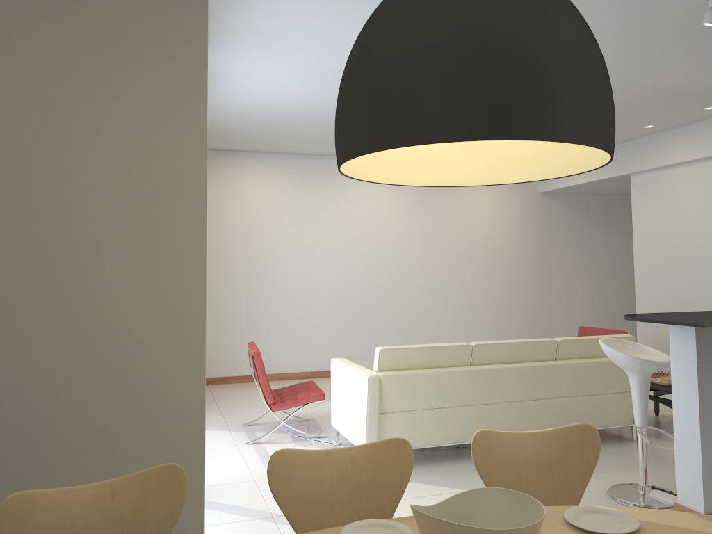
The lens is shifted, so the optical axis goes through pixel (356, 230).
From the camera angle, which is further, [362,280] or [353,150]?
[362,280]

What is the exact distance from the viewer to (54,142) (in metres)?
2.51

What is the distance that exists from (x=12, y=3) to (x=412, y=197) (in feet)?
23.8

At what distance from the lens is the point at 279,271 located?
8.64 metres

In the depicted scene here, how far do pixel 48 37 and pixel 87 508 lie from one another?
72.1 inches

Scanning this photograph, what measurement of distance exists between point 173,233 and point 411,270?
6863mm

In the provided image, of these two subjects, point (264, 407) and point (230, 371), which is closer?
point (264, 407)

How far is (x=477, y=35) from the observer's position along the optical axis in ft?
3.56

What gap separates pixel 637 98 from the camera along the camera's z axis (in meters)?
6.17

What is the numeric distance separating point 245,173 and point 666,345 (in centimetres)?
593

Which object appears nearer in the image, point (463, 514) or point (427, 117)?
point (427, 117)

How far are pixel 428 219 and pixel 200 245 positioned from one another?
699 centimetres

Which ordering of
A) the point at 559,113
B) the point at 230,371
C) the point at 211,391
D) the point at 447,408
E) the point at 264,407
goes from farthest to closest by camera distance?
the point at 230,371 → the point at 211,391 → the point at 264,407 → the point at 447,408 → the point at 559,113

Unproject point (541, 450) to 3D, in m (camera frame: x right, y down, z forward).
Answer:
(0.70, 0.83, 2.32)

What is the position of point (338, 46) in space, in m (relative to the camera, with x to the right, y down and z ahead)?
(-0.13, -1.40, 4.69)

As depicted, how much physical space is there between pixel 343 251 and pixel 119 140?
646cm

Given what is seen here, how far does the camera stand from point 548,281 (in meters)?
10.0

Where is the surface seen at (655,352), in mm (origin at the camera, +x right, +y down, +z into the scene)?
(2023, 826, 4160)

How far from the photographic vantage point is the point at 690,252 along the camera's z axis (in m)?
7.34

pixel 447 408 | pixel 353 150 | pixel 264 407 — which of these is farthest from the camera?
pixel 264 407

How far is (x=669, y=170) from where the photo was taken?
765cm

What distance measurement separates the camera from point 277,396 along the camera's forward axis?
18.9 feet

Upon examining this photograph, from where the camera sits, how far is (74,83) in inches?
100
